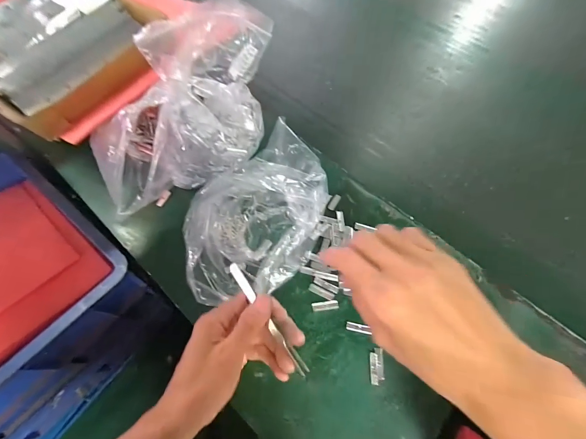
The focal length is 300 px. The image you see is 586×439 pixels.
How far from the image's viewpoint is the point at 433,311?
0.601 ft

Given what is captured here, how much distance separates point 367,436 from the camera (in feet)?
0.984

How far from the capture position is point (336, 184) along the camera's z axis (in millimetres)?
416

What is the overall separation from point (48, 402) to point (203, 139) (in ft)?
2.214

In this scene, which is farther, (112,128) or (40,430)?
(40,430)

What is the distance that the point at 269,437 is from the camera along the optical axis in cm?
29.9

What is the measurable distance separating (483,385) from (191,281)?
0.287 m

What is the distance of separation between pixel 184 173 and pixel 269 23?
22.3cm

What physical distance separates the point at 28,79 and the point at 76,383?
62.6 cm

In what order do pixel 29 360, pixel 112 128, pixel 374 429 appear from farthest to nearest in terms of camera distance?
pixel 29 360, pixel 112 128, pixel 374 429

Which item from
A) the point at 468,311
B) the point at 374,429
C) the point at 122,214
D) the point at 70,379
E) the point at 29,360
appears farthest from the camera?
the point at 70,379

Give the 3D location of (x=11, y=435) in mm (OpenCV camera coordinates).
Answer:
(-563, 432, 602)

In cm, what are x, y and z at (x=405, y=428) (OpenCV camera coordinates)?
(11.3, 20.9, 30.1)

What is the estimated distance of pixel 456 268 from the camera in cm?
20.9

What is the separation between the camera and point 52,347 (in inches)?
18.59

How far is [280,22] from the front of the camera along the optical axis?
697 mm

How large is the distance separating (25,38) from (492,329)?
0.688 m

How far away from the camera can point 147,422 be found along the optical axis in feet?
0.807

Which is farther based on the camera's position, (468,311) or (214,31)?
(214,31)

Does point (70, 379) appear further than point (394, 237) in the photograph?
Yes

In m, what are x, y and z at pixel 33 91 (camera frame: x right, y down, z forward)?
(-0.348, -0.172, 0.404)

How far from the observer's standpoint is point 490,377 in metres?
0.172

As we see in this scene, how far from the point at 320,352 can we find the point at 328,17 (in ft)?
2.462
